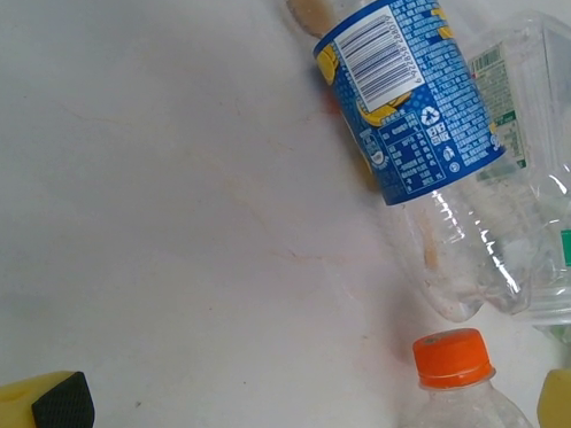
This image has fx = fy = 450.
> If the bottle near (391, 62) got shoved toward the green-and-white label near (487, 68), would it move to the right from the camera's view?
yes
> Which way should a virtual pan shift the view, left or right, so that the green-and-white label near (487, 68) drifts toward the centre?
right
